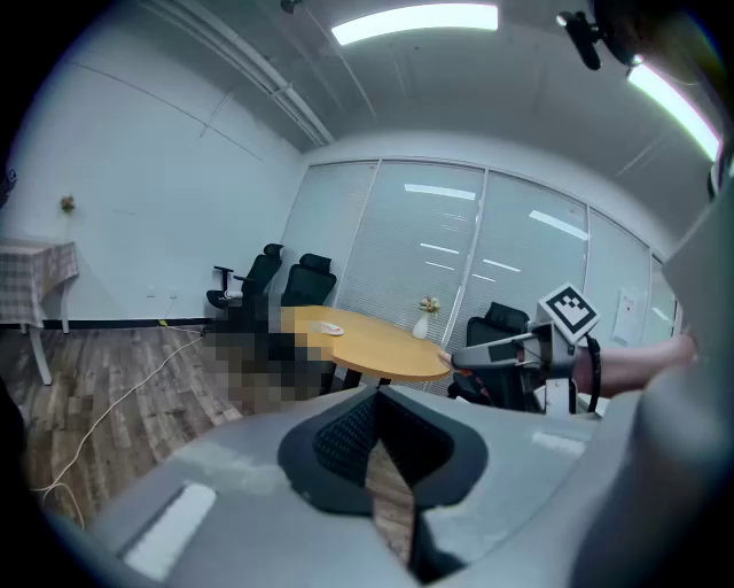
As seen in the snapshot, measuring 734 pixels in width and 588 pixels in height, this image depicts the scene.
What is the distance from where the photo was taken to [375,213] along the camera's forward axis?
154.3 centimetres

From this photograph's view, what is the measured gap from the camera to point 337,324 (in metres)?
0.91

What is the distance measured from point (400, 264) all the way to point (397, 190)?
73.0 centimetres

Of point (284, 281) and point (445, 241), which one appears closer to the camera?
point (445, 241)

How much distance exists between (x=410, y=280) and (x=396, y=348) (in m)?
0.75

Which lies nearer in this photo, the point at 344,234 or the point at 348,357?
the point at 348,357

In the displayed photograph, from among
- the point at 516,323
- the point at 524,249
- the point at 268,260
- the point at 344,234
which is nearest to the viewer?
the point at 516,323

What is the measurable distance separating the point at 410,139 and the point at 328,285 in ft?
5.76

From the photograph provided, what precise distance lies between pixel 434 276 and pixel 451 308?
0.949ft

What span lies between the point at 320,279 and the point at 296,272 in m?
0.28

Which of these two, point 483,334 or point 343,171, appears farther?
point 343,171

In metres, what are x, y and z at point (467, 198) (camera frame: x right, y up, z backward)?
(0.829, 0.828, -1.235)

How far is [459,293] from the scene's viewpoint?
1.25m

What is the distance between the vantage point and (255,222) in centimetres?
175.7

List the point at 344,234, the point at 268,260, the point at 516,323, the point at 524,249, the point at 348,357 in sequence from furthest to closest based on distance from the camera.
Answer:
the point at 268,260
the point at 344,234
the point at 524,249
the point at 516,323
the point at 348,357

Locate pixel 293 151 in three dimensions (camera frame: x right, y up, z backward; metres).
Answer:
(-1.025, 1.951, -1.814)

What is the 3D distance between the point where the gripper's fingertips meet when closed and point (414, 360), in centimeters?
65.3

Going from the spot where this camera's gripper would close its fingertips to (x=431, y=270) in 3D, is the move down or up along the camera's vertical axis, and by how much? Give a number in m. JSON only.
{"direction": "up", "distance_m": 0.259}

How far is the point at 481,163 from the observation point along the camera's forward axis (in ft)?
3.89

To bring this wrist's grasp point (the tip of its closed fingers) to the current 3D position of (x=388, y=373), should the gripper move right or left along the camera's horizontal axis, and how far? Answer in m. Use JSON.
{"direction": "right", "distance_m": 0.051}

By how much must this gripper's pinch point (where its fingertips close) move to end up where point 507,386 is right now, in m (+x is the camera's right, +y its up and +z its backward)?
(0.156, -0.054, -0.049)

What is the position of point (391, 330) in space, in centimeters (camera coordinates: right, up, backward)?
(15.3, -23.5, -116.4)

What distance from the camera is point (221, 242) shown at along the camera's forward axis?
1502 mm

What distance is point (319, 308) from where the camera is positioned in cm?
118.0

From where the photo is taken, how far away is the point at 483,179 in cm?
117.8

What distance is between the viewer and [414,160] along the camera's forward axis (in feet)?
4.59

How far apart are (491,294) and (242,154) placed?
2.79 metres
